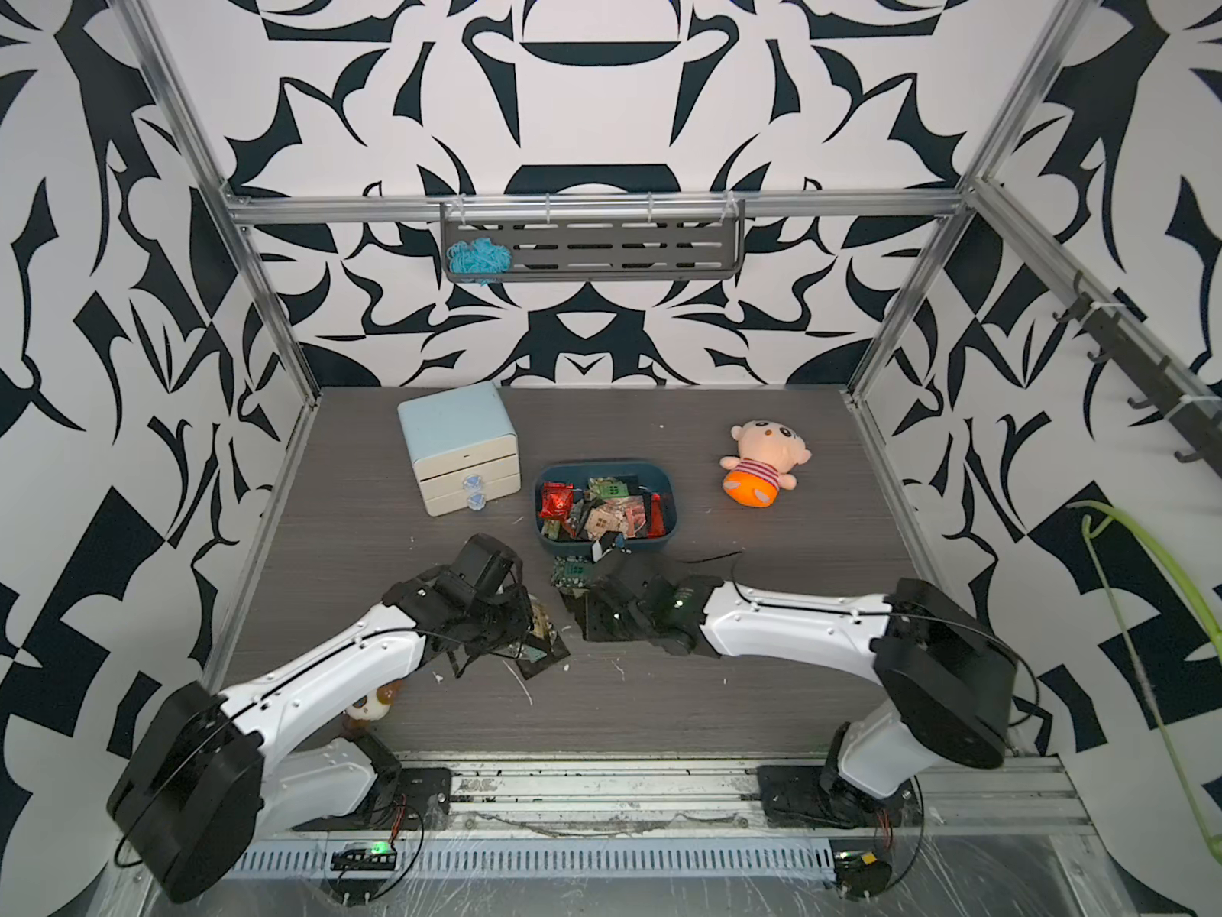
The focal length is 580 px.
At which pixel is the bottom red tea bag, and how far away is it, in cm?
(656, 530), 99.7 cm
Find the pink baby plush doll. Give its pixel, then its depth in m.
(769, 452), 1.025 m
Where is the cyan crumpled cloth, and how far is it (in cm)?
(478, 260), 92.1 cm
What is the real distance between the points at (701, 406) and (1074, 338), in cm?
60.5
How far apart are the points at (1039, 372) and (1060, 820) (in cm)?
58.8
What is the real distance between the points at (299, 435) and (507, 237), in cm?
61.9
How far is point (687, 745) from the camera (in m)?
0.80
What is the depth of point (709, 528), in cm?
102.8
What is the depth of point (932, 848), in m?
0.72
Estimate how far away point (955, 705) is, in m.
0.44
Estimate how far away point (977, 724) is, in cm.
44.1
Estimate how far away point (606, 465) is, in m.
1.04
